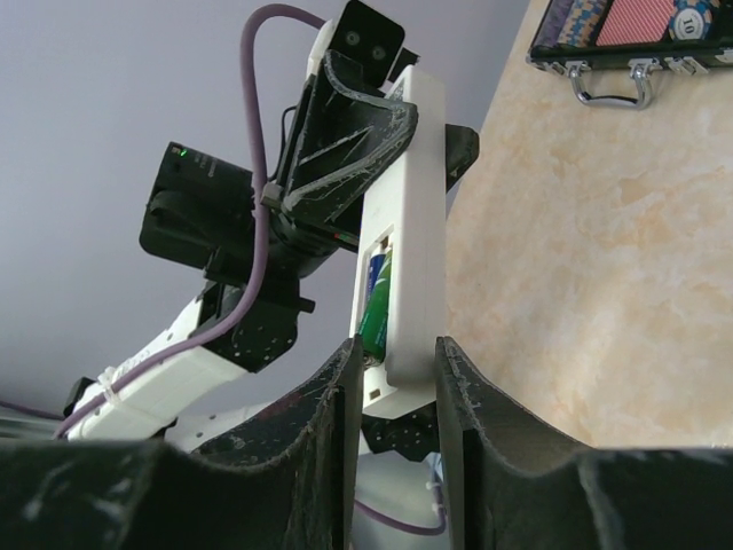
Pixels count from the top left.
Input: The surface at (253, 327) closer than the remote @ (417, 219)? Reply YES or NO.
Output: NO.
Input: Who's farther from the camera here, the surface at (427, 471) or the green battery @ (373, 311)?
Output: The surface at (427, 471).
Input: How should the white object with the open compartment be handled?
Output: It should be gripped gently by its outer sides, keeping the open compartment clear so that its contents do not fall out.
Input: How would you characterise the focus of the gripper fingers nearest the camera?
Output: Blurred towards the bottom edge of the photo.
Input: distance from the remote @ (417, 219) to the surface at (274, 338)? No need to be exact.
Output: 22 cm.
Input: The surface at (408, 92) to the green battery @ (373, 311), how far? No need to be exact.
Output: 10 cm.
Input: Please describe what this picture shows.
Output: A black and white robotic arm with a purple cable holds a white device with an open compartment, beside a beige marbled surface on which a case with a metal handle rests.
